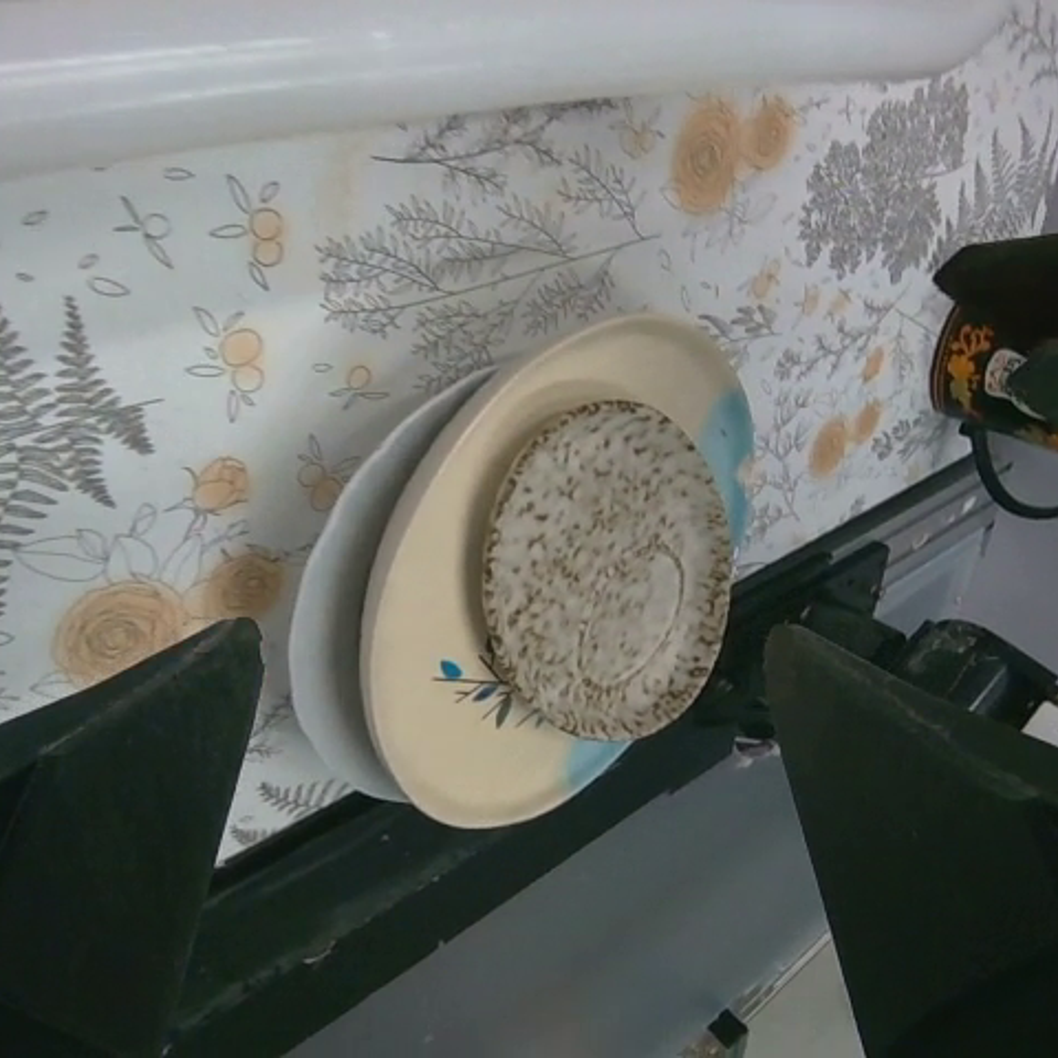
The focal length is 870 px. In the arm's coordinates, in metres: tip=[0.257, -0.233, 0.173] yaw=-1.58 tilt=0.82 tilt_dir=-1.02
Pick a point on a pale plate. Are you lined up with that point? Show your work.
Pale plate: at (327, 695)
Going straight down, the gripper lands at: (160, 414)
Error right in the picture ≈ 0.025 m
Error up in the picture ≈ -0.095 m
Picture right, in the arm's axes = (cos(yaw), sin(yaw)) = (cos(-1.58), sin(-1.58)) = (-0.009, -1.000)
Picture up, in the arm's axes = (-sin(yaw), cos(yaw)) = (1.000, -0.009)
Move = error right · picture right + error up · picture up = 0.025 · (-0.009, -1.000) + (-0.095) · (1.000, -0.009) = (-0.095, -0.024) m
Target = tip + move = (0.257, -0.233) + (-0.095, -0.024) = (0.162, -0.257) m
Distance to move = √((-0.095)² + (-0.024)²) = 0.098 m
Lined up (within 0.02 m)? 0.098 ≥ 0.02, so no
